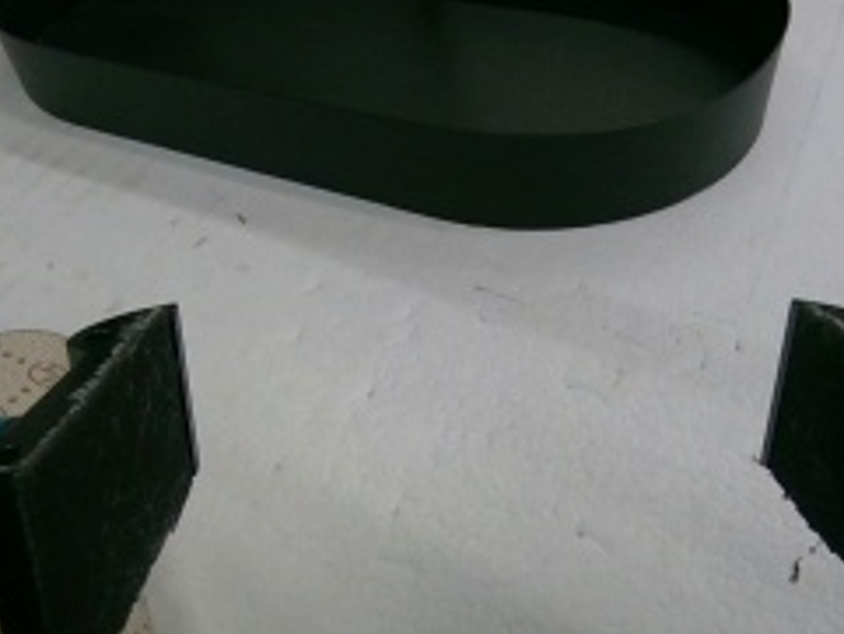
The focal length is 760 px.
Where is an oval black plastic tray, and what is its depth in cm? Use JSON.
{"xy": [509, 99], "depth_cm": 26.0}
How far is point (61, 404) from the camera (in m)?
0.078
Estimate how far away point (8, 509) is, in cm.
6.7
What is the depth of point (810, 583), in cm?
13.9
